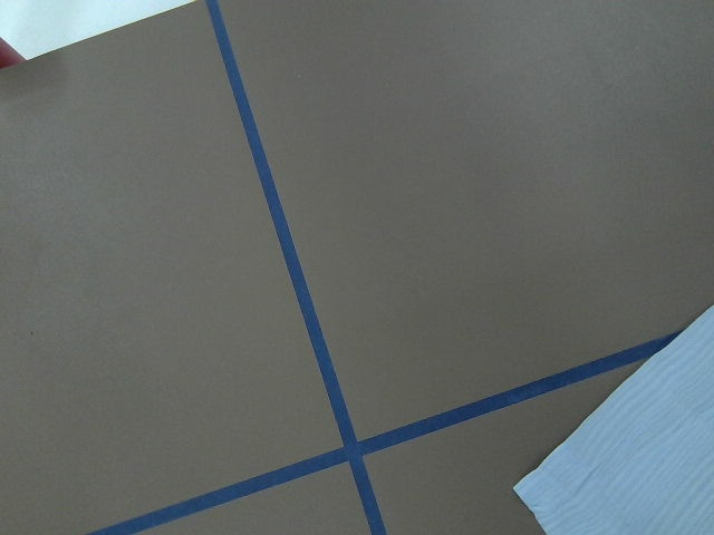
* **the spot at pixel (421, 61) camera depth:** 0.422 m
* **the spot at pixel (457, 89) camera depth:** 0.414 m
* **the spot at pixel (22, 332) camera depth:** 0.399 m
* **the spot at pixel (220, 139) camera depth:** 0.421 m
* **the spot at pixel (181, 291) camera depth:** 0.396 m
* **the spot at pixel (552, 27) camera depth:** 0.419 m
